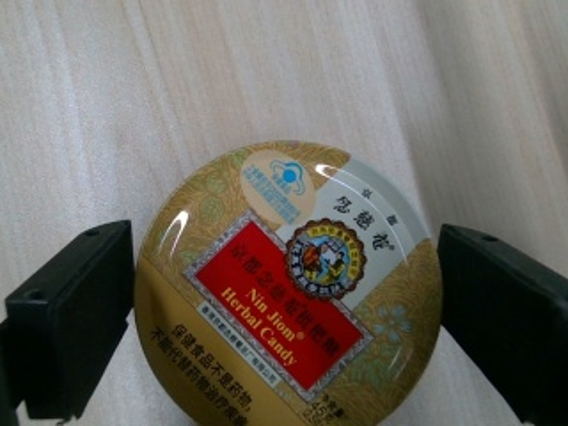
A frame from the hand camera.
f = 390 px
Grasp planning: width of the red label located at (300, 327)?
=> Approximately 0.014 m.
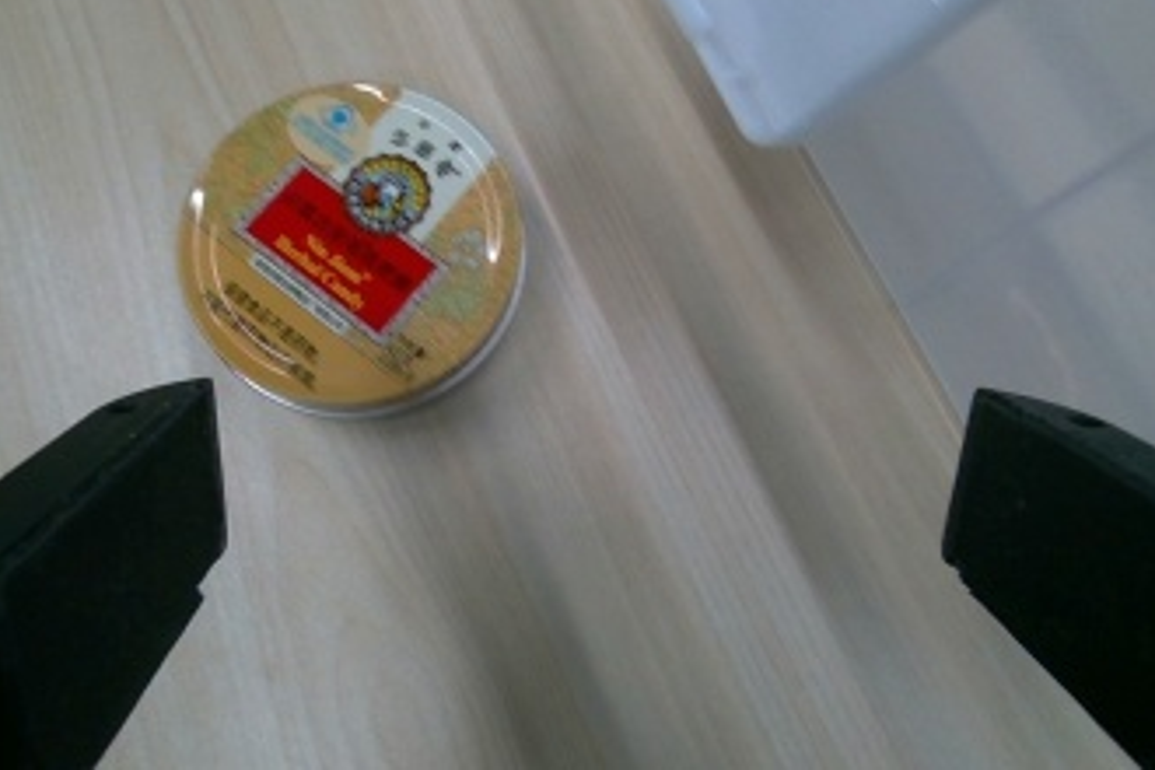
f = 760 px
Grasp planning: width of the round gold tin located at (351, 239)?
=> Approximately 0.069 m.
